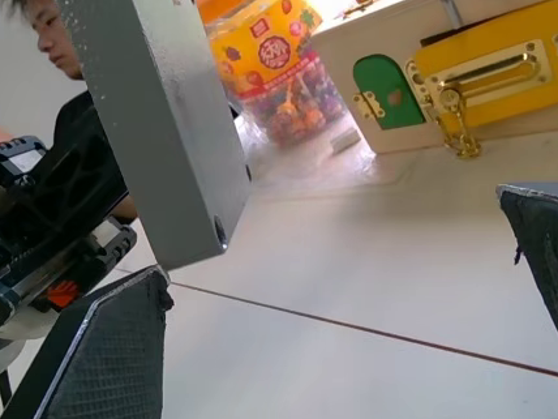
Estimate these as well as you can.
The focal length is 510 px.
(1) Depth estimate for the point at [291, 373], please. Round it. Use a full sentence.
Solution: Along the camera's viewing axis, the point at [291, 373] is 12 inches out.
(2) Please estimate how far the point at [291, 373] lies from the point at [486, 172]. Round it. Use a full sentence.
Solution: Taking depth into account, the point at [291, 373] and the point at [486, 172] are 8 inches apart.
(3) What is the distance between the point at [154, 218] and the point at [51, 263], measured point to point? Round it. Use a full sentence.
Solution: A string stretched from the point at [154, 218] to the point at [51, 263] would measure 3 inches.
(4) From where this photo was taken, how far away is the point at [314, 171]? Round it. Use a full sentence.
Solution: The point at [314, 171] is at a depth of 20 inches.
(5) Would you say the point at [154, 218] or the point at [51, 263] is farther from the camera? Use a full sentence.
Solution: Of the point at [154, 218] and the point at [51, 263], the more remote from the camera is the point at [51, 263].
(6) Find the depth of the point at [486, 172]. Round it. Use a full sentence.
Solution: Seen from the camera, the point at [486, 172] lies at a depth of 14 inches.
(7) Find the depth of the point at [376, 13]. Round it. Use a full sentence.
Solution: The point at [376, 13] lies at roughly 14 inches from the camera.
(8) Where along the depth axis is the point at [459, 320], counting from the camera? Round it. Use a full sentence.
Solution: Looking through the camera, the point at [459, 320] is about 11 inches away.
